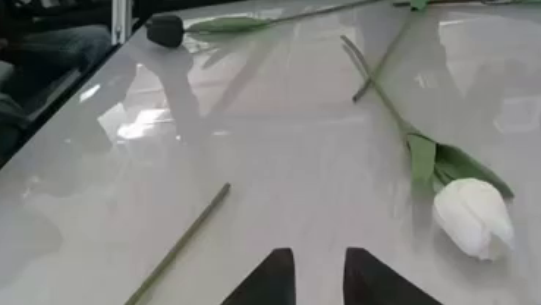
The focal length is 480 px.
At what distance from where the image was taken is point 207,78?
1.603 ft

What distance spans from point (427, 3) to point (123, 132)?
0.364 m

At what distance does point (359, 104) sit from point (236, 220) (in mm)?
155

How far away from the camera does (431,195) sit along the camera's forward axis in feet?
0.912

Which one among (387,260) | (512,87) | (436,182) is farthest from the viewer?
(512,87)

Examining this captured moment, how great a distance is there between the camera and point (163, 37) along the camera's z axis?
59.3 centimetres

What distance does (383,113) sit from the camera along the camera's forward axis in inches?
14.57

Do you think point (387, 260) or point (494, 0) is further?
point (494, 0)

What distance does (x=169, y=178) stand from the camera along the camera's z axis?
0.351 meters

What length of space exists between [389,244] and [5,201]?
0.976ft

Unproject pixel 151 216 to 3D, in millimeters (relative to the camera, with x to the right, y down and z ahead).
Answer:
(-80, 43, 317)

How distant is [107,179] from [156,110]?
0.345ft

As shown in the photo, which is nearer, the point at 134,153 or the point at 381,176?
the point at 381,176

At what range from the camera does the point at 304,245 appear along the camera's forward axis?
26.3 centimetres

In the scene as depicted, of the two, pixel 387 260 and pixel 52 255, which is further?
pixel 52 255

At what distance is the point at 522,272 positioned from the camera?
0.218 metres

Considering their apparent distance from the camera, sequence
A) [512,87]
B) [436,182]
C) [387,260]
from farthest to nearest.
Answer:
[512,87] > [436,182] > [387,260]

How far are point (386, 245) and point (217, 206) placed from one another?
0.116 metres

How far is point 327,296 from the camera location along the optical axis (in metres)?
0.229

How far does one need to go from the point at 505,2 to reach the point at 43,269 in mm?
502

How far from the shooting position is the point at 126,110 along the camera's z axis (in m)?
0.463

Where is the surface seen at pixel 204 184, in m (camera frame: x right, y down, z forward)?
(-0.047, 0.023, 0.336)

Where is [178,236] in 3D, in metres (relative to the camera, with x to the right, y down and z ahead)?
(-0.057, 0.053, 0.292)
